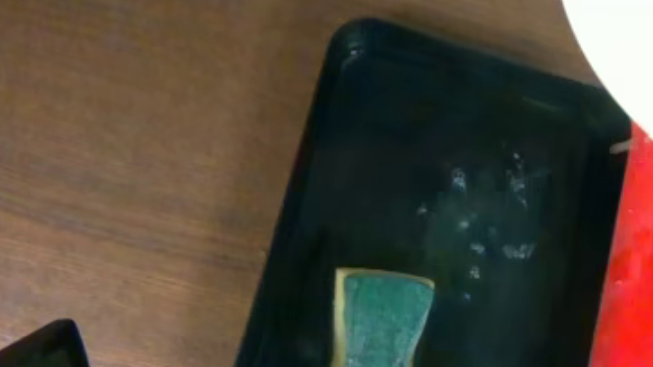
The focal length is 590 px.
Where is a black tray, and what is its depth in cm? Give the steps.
Position in the image: (456, 179)
Endpoints: (276, 237), (591, 331)
Size in pixels = √((591 - 276)² + (331 - 237)²) = 329 px
True size ≈ 18.9 cm
Distance from the camera = focal length · true size / size in pixels = 590 · 18.9 / 329 = 33.9 cm
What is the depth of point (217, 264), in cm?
34.2
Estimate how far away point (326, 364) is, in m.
0.338
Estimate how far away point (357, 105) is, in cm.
36.7
